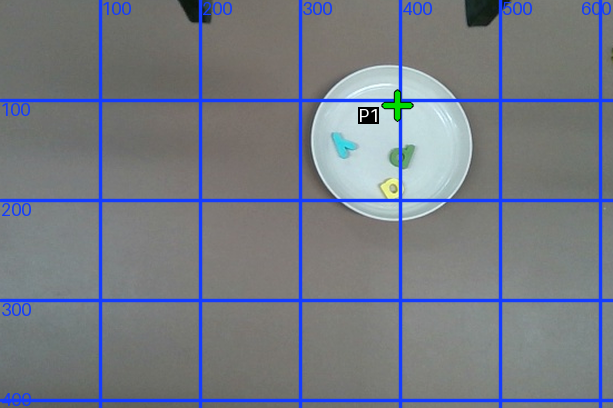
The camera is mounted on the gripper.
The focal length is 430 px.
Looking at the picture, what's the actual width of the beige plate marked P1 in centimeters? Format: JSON {"result_cm": 20.0}
